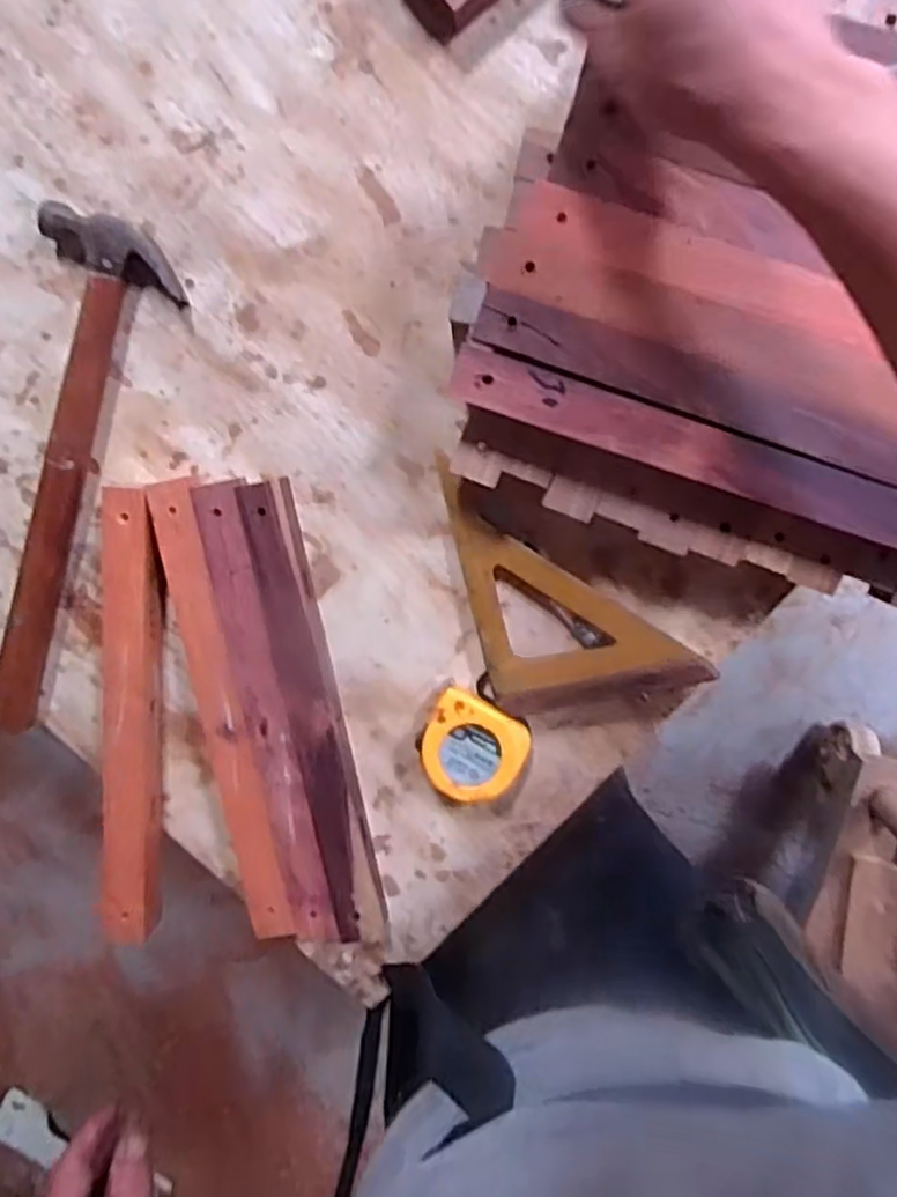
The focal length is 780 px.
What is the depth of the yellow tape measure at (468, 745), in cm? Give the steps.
Edge pixels: (462, 687), (462, 805)
True size ≈ 8.1 cm
Apparent size = 805 − 687 = 118 px
Distance from the camera = focal length × true size / apparent size = 780 × 8.1 / 118 = 53.5 cm
